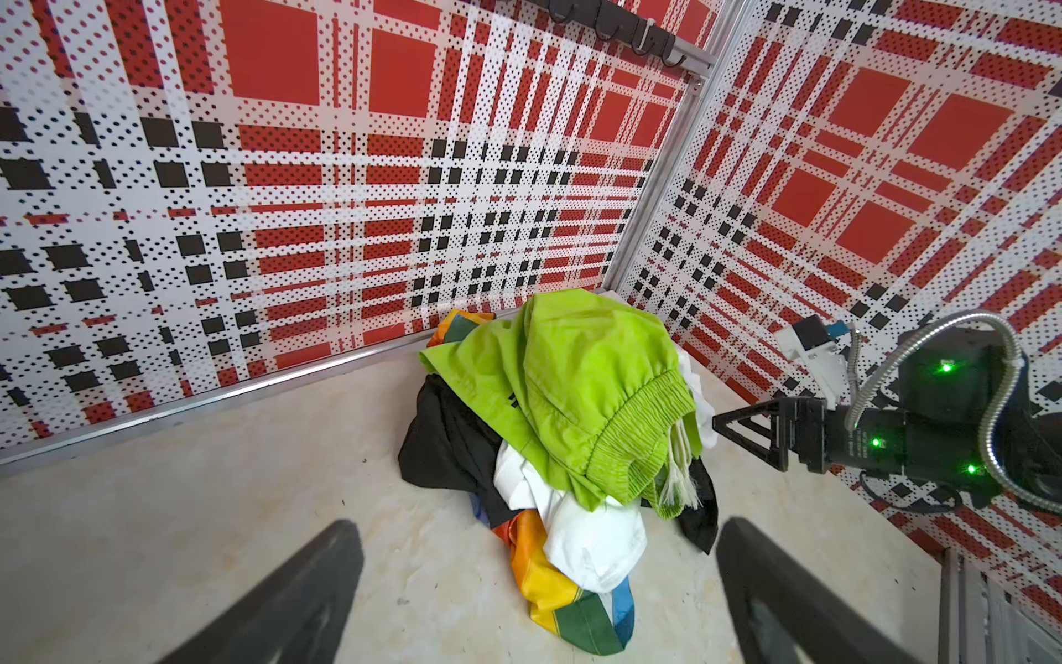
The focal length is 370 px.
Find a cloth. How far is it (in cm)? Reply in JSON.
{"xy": [569, 377], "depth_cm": 39.5}
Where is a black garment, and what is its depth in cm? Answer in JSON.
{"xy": [448, 455], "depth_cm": 41.3}
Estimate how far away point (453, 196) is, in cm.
53.2
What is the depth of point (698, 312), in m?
0.814
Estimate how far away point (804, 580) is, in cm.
6.9
